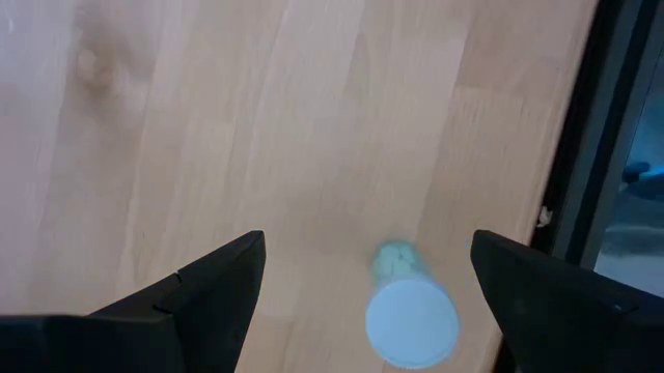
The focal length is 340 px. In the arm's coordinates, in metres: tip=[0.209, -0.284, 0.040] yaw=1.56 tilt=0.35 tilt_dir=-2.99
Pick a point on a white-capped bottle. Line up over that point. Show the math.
White-capped bottle: at (410, 311)
Spot straight below the gripper: (362, 230)
Offset right in the image ≈ 0.012 m
Offset up in the image ≈ -0.015 m
Image right, in the arm's axes = (cos(yaw), sin(yaw)) = (cos(1.56), sin(1.56)) = (0.011, 1.000)
Image up, in the arm's axes = (-sin(yaw), cos(yaw)) = (-1.000, 0.011)
Move = offset right × image right + offset up × image up = 0.012 × (0.011, 1.000) + (-0.015) × (-1.000, 0.011) = (0.015, 0.012) m
Target = tip + move = (0.209, -0.284) + (0.015, 0.012) = (0.224, -0.272) m
Distance to move = √(0.015² + 0.012²) = 0.019 m
Lined up already (within 0.02 m)? 0.019 < 0.02, so yes
